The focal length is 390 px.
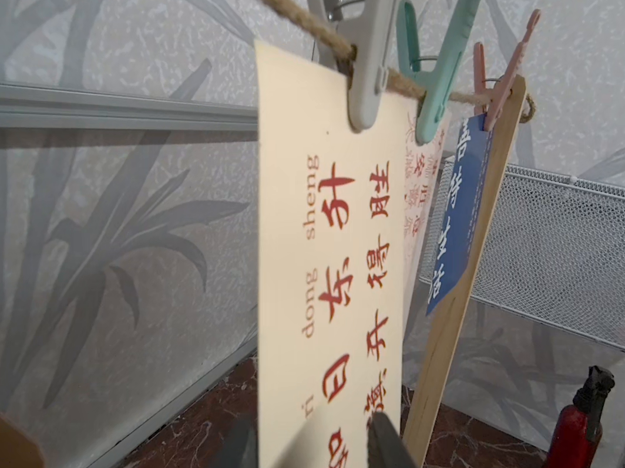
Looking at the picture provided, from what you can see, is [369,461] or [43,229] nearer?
[369,461]

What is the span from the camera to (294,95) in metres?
0.089

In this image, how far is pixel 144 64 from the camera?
41.3 centimetres

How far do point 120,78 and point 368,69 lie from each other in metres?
0.370

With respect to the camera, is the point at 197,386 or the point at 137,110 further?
the point at 197,386

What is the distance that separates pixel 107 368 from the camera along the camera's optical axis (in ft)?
1.595

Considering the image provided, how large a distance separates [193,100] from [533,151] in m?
0.511

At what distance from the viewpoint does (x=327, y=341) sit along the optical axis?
11.3 cm

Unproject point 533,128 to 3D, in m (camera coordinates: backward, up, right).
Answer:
(-0.604, 0.155, 0.342)

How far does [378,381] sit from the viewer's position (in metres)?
0.148

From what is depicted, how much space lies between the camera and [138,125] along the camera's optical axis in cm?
39.1

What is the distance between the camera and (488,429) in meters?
0.639

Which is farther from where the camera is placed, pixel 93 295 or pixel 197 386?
pixel 197 386

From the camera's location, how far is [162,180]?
0.481 meters

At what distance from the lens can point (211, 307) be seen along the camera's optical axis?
644 millimetres

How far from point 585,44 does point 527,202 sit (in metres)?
0.226

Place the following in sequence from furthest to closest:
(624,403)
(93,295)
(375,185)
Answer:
(624,403) → (93,295) → (375,185)

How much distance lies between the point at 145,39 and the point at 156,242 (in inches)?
8.84

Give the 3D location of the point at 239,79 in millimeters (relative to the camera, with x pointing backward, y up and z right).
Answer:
(-556, 210, -105)

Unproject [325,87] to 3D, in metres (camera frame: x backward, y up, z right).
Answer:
(-0.100, 0.036, 0.003)

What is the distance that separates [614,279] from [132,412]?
701 millimetres

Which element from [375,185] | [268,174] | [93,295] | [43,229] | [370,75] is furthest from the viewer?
[93,295]

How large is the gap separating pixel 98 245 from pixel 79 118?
145 mm
